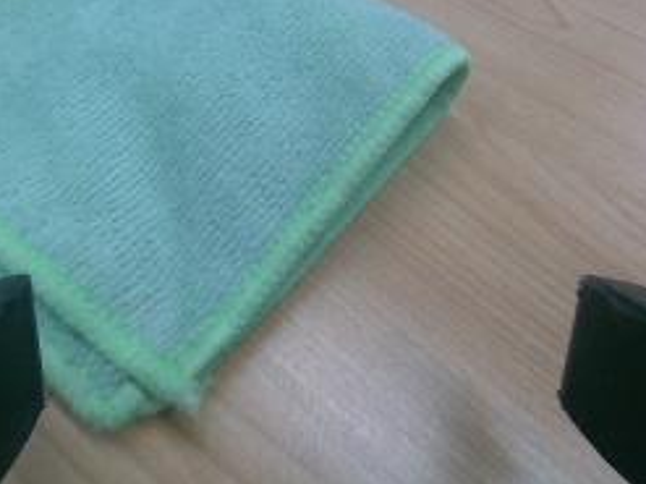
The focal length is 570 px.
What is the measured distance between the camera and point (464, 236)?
0.480 feet

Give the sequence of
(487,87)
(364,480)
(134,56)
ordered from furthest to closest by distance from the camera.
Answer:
(487,87), (134,56), (364,480)

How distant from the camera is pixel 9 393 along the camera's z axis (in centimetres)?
7.1

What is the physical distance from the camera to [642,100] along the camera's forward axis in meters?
0.17

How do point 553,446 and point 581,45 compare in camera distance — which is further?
point 581,45

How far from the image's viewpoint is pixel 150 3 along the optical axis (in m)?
0.15

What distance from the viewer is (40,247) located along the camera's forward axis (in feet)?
0.37

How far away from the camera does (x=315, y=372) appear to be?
0.414ft

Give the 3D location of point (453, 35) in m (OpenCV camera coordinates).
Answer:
(0.039, -0.063, 0.182)

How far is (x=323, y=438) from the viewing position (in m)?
0.12

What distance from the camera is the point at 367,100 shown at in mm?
135

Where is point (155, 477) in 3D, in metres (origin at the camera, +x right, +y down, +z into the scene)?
(-0.035, 0.049, 0.112)

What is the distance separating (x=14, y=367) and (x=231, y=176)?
0.216ft

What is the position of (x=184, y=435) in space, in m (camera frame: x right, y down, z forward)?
(-0.030, 0.041, 0.117)

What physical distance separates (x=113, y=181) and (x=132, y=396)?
0.156ft

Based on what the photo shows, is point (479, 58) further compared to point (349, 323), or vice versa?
point (479, 58)

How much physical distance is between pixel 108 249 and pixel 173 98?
0.134 ft

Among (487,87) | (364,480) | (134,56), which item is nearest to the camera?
(364,480)

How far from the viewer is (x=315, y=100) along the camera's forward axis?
5.29 inches

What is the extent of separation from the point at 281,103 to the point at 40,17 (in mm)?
71

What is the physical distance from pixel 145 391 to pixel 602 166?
0.13 meters

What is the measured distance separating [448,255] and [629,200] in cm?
5.1

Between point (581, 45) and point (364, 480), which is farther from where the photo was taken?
point (581, 45)
